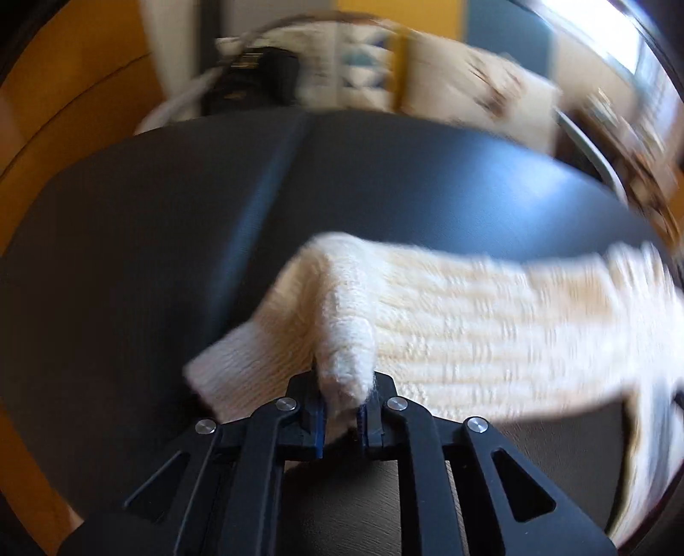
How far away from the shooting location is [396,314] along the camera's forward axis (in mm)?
152

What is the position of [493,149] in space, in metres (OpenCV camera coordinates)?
(0.221, -0.190, 0.290)

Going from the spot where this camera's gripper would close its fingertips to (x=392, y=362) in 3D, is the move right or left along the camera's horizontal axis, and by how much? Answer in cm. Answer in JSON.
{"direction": "right", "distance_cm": 3.0}

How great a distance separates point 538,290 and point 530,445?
0.122 metres

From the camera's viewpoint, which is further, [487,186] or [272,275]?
[487,186]

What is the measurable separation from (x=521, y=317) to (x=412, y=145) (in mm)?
232

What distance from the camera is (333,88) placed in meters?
0.559

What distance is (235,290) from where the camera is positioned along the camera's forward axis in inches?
7.23

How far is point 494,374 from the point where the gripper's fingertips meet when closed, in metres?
0.100

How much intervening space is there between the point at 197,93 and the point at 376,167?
0.649m

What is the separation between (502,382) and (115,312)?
0.307m

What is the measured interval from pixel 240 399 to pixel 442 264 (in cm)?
15.7

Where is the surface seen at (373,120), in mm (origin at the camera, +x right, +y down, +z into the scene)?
(50, -226, 312)

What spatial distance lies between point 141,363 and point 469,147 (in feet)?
1.407

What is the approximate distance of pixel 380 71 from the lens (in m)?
0.535

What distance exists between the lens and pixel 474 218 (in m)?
0.218

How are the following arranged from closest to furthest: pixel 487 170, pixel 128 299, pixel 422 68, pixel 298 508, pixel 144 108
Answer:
pixel 298 508 < pixel 128 299 < pixel 487 170 < pixel 422 68 < pixel 144 108

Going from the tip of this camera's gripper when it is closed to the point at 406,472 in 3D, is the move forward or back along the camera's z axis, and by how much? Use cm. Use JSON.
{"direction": "back", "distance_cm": 7.7}

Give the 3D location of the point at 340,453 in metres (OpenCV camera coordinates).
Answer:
(0.001, 0.096, 0.127)

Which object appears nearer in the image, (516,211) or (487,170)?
(516,211)

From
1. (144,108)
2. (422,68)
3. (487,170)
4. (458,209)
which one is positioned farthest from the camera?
(144,108)

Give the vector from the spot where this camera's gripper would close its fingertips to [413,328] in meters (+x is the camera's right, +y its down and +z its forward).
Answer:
(0.044, -0.008, 0.018)

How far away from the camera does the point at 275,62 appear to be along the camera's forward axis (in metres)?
0.452

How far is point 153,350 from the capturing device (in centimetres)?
15.7

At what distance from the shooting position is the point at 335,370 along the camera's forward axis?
0.086m

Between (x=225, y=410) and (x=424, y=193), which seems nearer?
(x=225, y=410)

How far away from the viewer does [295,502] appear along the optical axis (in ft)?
0.368
